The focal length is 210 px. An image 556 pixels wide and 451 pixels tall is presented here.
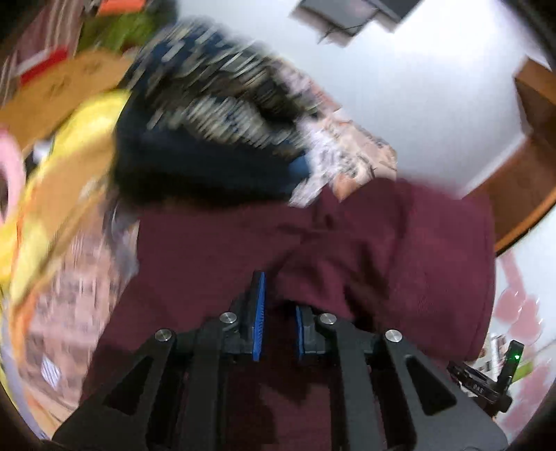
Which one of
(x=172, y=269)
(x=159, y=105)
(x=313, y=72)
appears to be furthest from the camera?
(x=313, y=72)

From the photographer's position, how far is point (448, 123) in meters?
1.169

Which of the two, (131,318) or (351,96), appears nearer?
(131,318)

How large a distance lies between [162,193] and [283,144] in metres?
0.162

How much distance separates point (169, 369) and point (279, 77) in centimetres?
21.9

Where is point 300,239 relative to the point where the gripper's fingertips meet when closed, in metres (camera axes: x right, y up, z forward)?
(0.027, 0.016, 0.132)

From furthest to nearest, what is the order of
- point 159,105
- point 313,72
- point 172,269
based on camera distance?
point 313,72 > point 172,269 > point 159,105

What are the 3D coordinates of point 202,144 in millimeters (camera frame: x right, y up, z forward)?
(-71, 74, 177)

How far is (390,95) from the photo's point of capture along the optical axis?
1.150 metres

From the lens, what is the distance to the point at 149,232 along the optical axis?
0.684 feet

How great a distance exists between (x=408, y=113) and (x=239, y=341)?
5.712 feet

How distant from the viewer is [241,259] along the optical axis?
0.222 m

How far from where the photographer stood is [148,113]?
14.0 cm

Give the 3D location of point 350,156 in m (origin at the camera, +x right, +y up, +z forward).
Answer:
(0.155, 0.149, 0.431)

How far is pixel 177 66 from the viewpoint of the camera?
114mm

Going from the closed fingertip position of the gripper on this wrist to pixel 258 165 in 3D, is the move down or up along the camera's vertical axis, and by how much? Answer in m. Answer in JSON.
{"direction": "up", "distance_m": 0.098}

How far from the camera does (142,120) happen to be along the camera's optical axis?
5.59 inches

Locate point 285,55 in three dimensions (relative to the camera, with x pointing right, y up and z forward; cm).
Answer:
(4.1, 108.6, 104.8)

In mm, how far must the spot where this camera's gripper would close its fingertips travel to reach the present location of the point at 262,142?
129

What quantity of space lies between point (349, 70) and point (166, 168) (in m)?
1.419

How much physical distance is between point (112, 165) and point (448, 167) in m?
2.257

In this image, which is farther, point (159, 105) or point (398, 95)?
point (398, 95)

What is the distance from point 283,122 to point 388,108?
1.481m

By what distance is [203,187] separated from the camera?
0.779 feet

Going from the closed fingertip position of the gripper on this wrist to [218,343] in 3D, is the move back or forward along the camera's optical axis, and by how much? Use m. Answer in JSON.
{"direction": "back", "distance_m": 0.069}

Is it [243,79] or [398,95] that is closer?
[243,79]

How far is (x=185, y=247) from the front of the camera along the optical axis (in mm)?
213
